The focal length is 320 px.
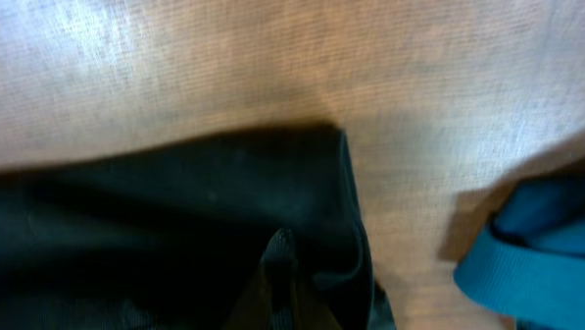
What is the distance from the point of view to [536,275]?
0.151m

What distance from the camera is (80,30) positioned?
120mm

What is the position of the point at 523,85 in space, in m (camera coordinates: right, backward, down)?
(0.093, -0.128, -0.032)

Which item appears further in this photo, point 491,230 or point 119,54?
point 491,230

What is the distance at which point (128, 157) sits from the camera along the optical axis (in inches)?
6.02

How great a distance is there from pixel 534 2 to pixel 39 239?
25.1 centimetres

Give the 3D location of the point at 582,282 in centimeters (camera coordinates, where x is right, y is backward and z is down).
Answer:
(13.4, -14.9, 5.4)

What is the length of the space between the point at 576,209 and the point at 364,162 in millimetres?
94

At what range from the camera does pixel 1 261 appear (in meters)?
0.180

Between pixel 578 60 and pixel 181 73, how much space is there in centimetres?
15.5

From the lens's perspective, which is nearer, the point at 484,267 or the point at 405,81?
the point at 405,81

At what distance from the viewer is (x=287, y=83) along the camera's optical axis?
0.130 metres

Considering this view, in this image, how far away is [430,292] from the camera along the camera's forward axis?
20.7 centimetres

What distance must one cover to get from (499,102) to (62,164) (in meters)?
0.206

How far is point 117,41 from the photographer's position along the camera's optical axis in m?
0.122

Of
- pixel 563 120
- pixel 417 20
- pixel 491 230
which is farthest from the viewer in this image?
pixel 491 230

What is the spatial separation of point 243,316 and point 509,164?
144mm

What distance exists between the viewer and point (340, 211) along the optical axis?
5.53 inches

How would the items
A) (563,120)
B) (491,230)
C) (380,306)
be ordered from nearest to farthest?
(563,120), (491,230), (380,306)

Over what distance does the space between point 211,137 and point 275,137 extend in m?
0.030

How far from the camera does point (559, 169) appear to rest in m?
0.150

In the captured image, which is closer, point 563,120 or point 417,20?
point 417,20

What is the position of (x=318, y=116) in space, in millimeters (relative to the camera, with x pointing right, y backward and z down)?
(11, -138, -21)
